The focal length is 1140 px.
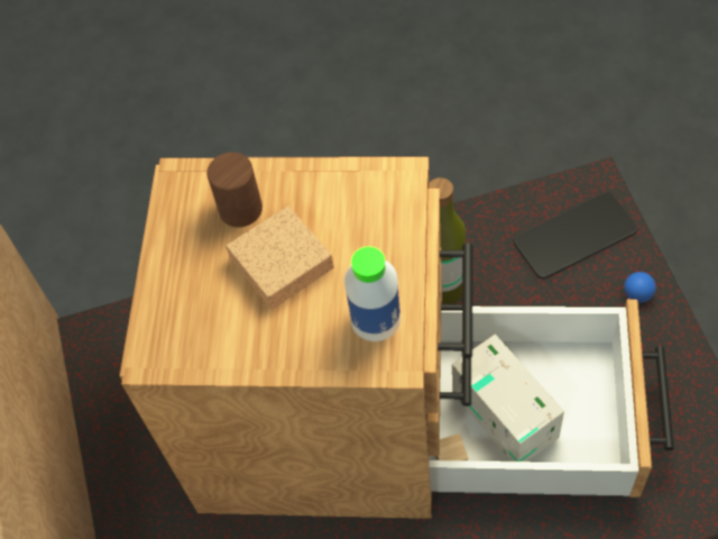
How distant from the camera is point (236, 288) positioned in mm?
1134

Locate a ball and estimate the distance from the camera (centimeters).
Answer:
(640, 286), 147.6 centimeters

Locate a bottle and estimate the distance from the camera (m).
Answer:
(373, 295), 1.024 m

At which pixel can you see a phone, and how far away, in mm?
(574,235), 1558 mm

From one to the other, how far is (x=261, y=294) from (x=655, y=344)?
0.60 metres

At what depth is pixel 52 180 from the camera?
8.025 feet

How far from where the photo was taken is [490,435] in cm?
139.6

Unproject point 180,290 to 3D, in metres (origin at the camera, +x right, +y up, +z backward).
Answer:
(-0.178, -0.021, -1.138)

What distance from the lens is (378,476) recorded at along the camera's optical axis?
1265 mm

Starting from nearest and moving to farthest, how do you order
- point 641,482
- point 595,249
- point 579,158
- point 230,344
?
point 230,344 < point 641,482 < point 595,249 < point 579,158

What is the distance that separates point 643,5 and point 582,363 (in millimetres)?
1381

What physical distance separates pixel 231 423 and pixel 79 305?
1203mm

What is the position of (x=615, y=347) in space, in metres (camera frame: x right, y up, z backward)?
(0.319, -0.097, -1.426)

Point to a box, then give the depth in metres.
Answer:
(509, 402), 1.339 metres

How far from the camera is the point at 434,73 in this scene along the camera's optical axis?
2517 millimetres

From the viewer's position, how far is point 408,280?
1124 millimetres

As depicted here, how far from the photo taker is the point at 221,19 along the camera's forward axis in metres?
2.65

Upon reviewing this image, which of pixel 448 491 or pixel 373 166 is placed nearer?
pixel 373 166

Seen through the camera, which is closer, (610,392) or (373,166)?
(373,166)

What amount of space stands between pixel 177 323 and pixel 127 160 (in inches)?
55.44

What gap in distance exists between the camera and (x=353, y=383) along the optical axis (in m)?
1.07
